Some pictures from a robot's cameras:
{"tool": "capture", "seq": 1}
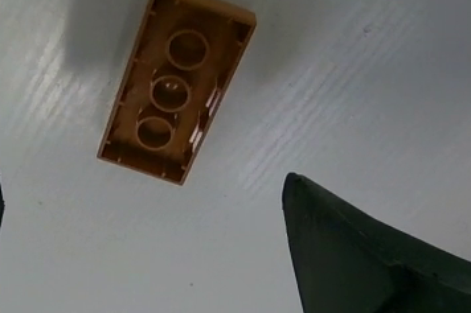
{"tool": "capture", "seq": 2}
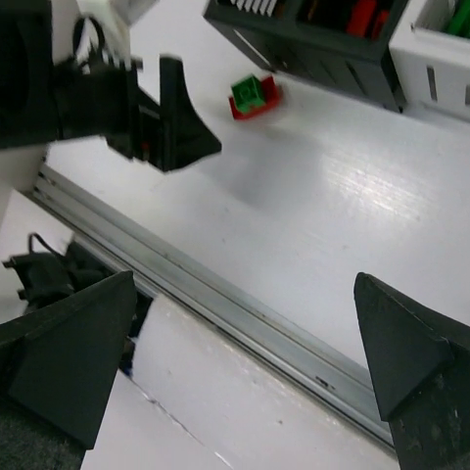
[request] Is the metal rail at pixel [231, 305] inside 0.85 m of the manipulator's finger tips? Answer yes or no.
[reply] Yes
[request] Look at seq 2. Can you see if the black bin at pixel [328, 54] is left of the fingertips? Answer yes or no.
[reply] No
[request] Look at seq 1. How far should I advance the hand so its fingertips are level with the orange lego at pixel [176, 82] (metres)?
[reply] Looks like 0.035 m.
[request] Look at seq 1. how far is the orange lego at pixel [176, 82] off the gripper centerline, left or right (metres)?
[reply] Close to 0.010 m to the right.
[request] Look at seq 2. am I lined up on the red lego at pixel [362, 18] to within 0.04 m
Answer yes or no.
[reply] No
